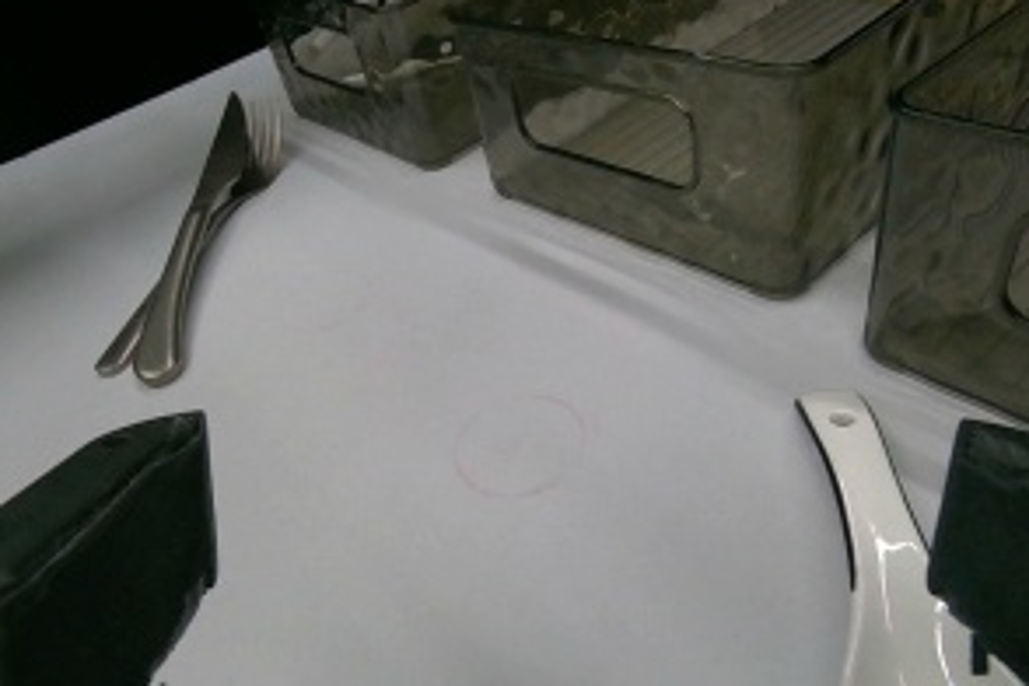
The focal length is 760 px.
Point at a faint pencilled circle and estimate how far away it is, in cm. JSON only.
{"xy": [523, 439], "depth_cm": 22.7}
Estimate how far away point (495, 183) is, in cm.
33.2
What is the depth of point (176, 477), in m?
0.078
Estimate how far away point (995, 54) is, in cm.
19.8
